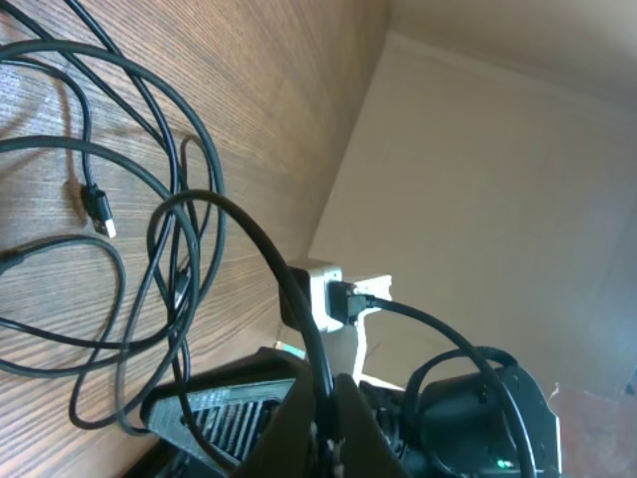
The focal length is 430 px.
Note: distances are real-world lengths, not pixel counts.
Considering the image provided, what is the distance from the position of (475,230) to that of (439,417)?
78.3 centimetres

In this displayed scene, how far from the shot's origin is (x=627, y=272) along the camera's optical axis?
928 mm

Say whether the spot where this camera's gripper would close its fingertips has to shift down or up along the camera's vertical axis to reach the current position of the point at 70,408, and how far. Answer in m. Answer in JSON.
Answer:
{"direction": "down", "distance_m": 0.085}

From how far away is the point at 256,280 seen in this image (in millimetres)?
674

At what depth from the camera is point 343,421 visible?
69 mm

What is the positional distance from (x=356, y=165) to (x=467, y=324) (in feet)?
1.496

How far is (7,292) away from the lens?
8.41 inches

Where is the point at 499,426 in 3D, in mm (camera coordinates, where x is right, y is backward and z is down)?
(98, -228, 102)

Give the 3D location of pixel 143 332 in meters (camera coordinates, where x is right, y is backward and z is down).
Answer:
(-0.149, -0.370, 0.080)

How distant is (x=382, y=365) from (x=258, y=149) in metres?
0.728

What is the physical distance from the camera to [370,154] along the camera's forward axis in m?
1.000

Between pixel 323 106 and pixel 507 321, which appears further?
pixel 507 321

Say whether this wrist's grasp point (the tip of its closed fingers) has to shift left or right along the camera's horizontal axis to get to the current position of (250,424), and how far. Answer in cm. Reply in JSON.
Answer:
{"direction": "left", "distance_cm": 3.8}

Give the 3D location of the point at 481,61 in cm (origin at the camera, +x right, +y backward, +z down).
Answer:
(36.2, -94.3, -39.4)

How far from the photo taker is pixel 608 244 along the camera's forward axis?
3.045 ft

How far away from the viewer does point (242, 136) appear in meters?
0.415

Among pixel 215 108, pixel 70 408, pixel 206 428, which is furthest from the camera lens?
pixel 215 108

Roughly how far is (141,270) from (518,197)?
2.817ft

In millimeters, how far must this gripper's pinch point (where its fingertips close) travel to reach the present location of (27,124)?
181

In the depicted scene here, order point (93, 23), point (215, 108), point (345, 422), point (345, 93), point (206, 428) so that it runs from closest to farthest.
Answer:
point (345, 422) < point (93, 23) < point (206, 428) < point (215, 108) < point (345, 93)

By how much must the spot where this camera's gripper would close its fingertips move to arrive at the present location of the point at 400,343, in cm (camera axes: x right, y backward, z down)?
(19.4, -92.7, 21.5)

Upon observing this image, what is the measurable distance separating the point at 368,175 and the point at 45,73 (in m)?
0.851

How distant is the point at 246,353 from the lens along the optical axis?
2.610 feet

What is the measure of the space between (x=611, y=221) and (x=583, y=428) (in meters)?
2.195

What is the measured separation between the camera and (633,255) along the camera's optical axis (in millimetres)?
921

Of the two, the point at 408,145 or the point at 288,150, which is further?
the point at 408,145

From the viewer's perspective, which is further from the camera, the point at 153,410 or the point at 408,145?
the point at 408,145
